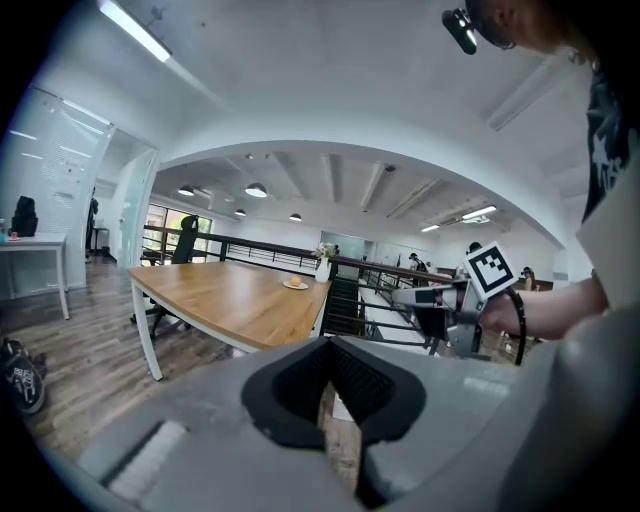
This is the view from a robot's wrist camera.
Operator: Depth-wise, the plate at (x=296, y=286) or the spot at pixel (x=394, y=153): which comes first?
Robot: the plate at (x=296, y=286)
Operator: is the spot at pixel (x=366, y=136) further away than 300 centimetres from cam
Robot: no
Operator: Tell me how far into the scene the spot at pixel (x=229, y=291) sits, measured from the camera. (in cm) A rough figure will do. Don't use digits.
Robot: sixty centimetres
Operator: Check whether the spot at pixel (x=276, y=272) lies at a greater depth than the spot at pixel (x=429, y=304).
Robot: yes
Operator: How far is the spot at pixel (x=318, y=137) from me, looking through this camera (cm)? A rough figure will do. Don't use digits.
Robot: one hundred thirty-four centimetres
